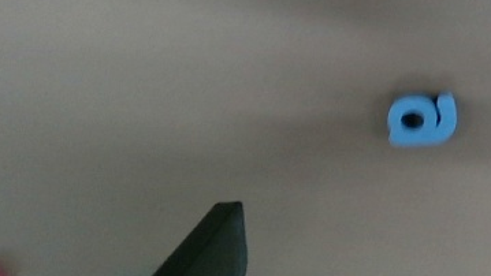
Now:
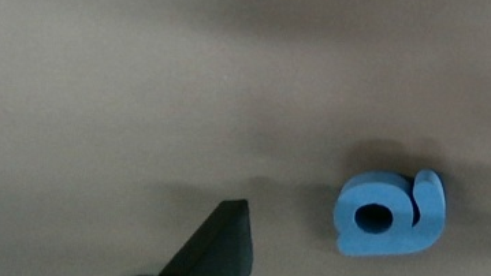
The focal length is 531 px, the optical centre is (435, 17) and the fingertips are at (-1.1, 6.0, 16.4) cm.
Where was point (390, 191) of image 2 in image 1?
[422, 105]
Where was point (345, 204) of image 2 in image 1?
[394, 113]
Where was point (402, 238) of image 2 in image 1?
[430, 133]
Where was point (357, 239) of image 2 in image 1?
[401, 135]
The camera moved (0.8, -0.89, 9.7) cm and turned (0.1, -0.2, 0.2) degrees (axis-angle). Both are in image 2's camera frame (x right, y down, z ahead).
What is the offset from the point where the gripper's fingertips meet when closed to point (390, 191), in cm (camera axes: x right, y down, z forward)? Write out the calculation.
Match in image 1: (422, 105)
Lens distortion: small
Without the rotation = (422, 105) rotated by (-0.1, 0.2, -0.2) degrees = (424, 106)
Shift in y = 106 - 191 = -85 px
Pixels from centre = 106 - 17 = 89 px
Depth = (focal length * move down - pixels from centre * move ahead) / shift = (531 * (-0.89) - 89 * 9.7) / (-85) = (-472.59 - 863.3) / (-85) = -1335.89 / (-85) = 15.7 cm
Right of the camera = (x - centre x) * depth / focal length = (390 - 435) * 15.7 / 531 = -1.3 cm
Down from the camera = (y - centre y) * depth / focal length = (191 - 17) * 15.7 / 531 = 5.1 cm
Offset = (right, down, depth) - fingertips = (-1.3, 5.1, 15.7) - (-1.1, 6.0, 16.4) = (-0.2, -0.9, -0.7) cm
Between the fingers? yes
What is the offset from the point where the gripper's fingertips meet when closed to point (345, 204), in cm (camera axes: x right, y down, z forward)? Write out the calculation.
Match in image 1: (394, 113)
Lens distortion: small
Without the rotation = (394, 113) rotated by (-0.1, 0.2, -0.2) degrees = (396, 114)
Shift in y = 114 - 204 = -90 px
Pixels from centre = 114 - 17 = 97 px
Depth = (focal length * move down - pixels from centre * move ahead) / shift = (531 * (-0.89) - 97 * 9.7) / (-90) = (-472.59 - 940.9) / (-90) = -1413.49 / (-90) = 15.7 cm
Right of the camera = (x - centre x) * depth / focal length = (345 - 435) * 15.7 / 531 = -2.7 cm
Down from the camera = (y - centre y) * depth / focal length = (204 - 17) * 15.7 / 531 = 5.5 cm
Offset = (right, down, depth) - fingertips = (-2.7, 5.5, 15.7) - (-1.1, 6.0, 16.4) = (-1.6, -0.5, -0.7) cm
Between the fingers? yes
